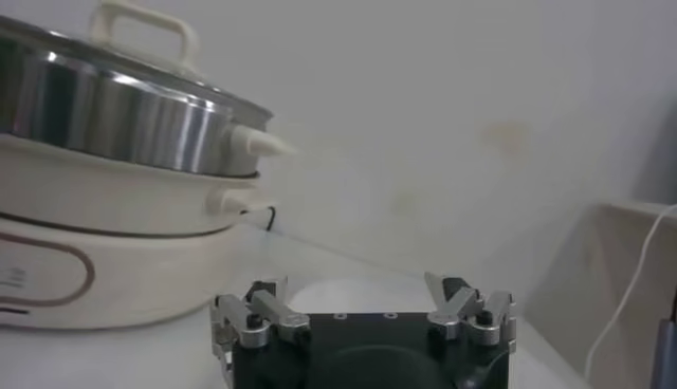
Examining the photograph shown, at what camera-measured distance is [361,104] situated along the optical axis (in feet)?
2.32

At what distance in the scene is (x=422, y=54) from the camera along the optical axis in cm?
69.1

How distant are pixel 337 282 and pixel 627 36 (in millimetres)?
730

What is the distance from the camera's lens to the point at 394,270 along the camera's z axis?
28.27 inches

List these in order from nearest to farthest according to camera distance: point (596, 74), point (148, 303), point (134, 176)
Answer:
point (134, 176)
point (148, 303)
point (596, 74)

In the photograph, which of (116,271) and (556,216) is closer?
(116,271)

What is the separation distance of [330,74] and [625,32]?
579 mm

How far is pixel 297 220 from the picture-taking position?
0.73 metres

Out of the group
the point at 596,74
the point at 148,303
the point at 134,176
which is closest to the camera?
the point at 134,176

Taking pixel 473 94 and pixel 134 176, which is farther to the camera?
pixel 473 94

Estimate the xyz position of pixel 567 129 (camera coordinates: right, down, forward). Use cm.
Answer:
(45.0, -14.2, 68.6)

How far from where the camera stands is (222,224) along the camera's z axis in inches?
13.77

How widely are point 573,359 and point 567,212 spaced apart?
11.95 inches

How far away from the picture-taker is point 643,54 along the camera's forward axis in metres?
0.67

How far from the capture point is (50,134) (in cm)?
23.1

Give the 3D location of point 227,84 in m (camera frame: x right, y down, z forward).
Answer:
(-0.237, -0.245, 0.729)

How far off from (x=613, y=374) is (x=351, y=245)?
0.61 metres

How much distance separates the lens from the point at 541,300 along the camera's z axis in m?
0.71

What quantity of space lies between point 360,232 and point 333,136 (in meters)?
0.20

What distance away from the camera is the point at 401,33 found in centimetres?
69.1

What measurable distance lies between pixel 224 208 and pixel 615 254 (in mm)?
757

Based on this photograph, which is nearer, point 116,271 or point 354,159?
point 116,271

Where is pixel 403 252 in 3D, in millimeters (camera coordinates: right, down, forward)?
(130, 106, 724)
